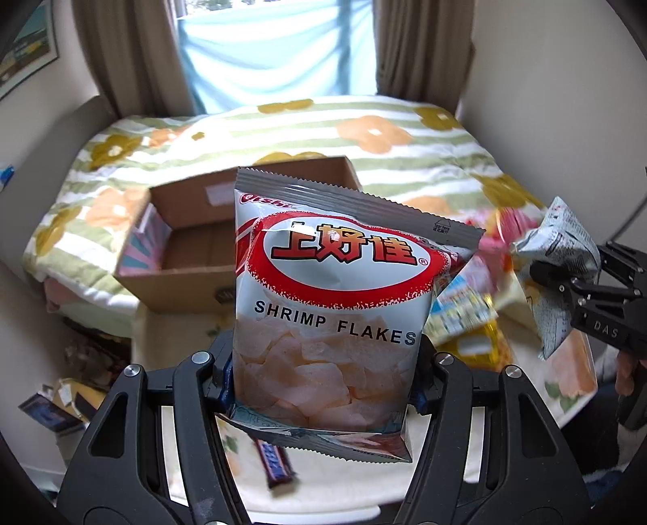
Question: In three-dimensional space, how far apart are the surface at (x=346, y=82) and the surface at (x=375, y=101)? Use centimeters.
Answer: 36.8 centimetres

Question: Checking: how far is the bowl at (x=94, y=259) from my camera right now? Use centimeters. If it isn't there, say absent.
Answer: absent

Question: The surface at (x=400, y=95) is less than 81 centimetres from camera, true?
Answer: no

